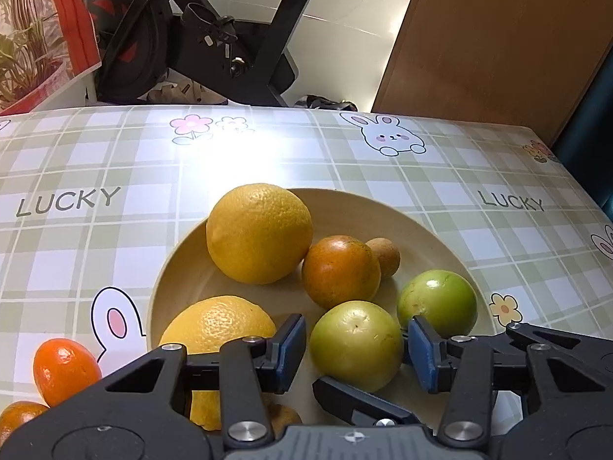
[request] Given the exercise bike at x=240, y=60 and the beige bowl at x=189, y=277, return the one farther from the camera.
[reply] The exercise bike
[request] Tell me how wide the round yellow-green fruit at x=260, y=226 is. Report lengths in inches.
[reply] 2.2 inches
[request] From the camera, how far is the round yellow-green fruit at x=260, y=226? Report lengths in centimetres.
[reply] 17.4 centimetres
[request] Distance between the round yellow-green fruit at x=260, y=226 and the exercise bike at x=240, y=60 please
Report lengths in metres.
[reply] 0.842 metres
